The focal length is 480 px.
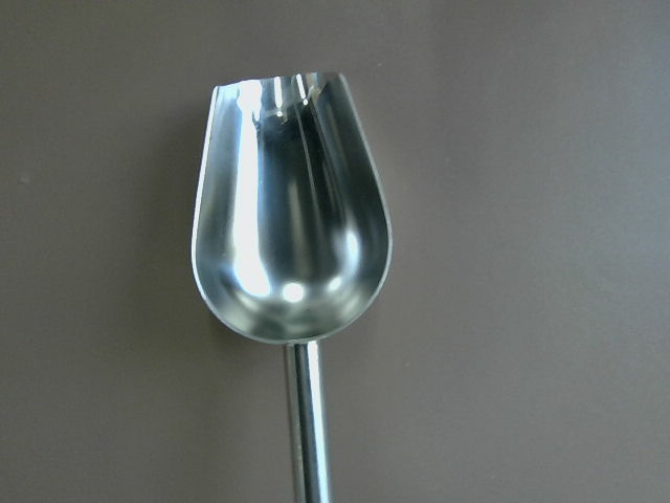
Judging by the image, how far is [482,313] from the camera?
0.858 ft

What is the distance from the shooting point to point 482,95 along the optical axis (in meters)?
0.26

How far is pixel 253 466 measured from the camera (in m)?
0.27

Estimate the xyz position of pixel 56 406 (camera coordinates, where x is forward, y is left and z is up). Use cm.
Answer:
(26.9, 15.6, -8.7)

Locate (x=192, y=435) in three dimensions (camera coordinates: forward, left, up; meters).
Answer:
(0.266, 0.079, -0.102)

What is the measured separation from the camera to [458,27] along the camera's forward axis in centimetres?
26.1

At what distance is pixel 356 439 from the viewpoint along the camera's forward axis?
0.864 feet

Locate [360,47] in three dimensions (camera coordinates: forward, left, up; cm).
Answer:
(26.3, -1.3, 11.0)

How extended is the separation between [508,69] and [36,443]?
1.087 ft

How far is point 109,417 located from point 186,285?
0.279 ft

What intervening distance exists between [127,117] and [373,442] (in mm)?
223

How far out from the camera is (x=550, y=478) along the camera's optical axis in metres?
0.26

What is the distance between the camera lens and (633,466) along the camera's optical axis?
25.9cm

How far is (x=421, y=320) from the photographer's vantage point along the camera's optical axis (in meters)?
0.26

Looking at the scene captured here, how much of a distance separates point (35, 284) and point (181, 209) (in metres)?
0.09

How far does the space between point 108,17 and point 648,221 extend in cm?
31.5

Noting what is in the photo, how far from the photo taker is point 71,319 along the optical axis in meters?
0.27

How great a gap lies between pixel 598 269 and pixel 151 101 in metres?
0.26
